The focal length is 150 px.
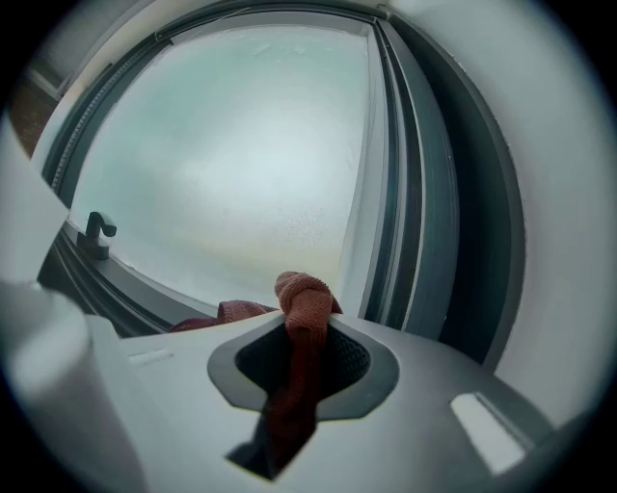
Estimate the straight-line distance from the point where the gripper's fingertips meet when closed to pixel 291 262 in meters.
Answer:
0.052

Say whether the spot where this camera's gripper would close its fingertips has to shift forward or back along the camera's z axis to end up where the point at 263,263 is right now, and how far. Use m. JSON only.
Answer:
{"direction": "forward", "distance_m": 0.037}

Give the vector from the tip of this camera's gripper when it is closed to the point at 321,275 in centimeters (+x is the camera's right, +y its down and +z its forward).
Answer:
(2.0, -1.9, 4.1)

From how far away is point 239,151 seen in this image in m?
0.145

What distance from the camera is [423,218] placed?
62 mm

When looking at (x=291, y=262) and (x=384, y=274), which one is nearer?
(x=384, y=274)

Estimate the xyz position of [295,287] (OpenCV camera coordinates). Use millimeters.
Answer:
(-8, 29, 92)

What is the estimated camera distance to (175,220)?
0.135m

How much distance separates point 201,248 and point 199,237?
13 millimetres

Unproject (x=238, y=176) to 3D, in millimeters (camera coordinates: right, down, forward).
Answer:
(-77, -73, 144)

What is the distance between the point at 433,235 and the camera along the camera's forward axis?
64 millimetres

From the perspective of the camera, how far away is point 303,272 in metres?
0.146

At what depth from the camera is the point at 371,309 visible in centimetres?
9.1

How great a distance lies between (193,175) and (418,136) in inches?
8.69

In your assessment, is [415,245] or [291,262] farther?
[291,262]

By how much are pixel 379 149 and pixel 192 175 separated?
212mm

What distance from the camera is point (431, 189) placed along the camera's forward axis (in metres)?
0.065

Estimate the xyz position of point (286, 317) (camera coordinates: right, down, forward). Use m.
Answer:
(-0.014, 0.048, 0.087)

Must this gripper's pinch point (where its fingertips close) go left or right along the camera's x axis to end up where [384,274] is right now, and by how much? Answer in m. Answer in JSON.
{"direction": "right", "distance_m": 0.058}

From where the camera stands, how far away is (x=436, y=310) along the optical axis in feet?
0.197

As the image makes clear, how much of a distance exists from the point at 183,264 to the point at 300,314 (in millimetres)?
147

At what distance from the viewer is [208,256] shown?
13.8cm

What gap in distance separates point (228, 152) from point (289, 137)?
0.249 ft

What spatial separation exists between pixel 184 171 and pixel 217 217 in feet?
0.271

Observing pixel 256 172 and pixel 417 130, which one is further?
pixel 256 172
